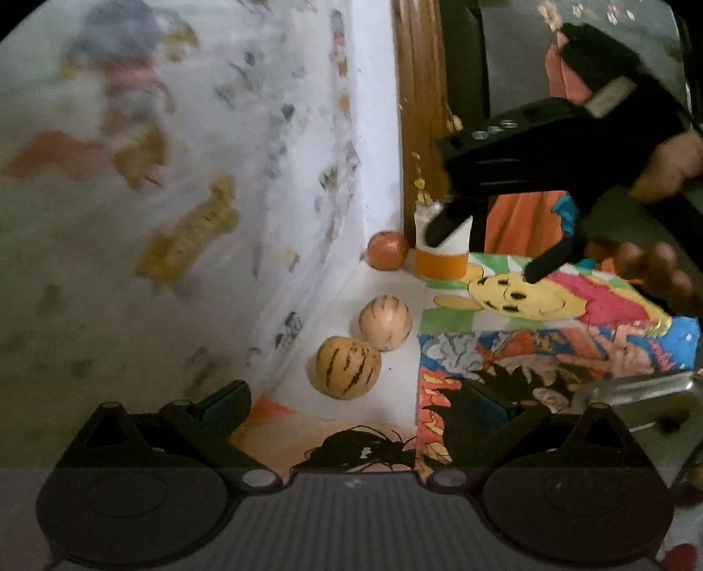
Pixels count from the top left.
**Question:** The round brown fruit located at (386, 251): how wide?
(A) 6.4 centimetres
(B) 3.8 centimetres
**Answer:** A

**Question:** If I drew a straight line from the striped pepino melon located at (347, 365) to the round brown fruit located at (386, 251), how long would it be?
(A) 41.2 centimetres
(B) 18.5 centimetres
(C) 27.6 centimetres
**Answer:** C

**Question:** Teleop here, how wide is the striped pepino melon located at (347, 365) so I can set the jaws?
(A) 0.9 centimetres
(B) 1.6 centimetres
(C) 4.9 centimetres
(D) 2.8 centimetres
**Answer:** C

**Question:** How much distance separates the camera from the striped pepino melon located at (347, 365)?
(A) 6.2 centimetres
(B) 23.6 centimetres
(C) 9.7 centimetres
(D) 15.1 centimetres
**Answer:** B

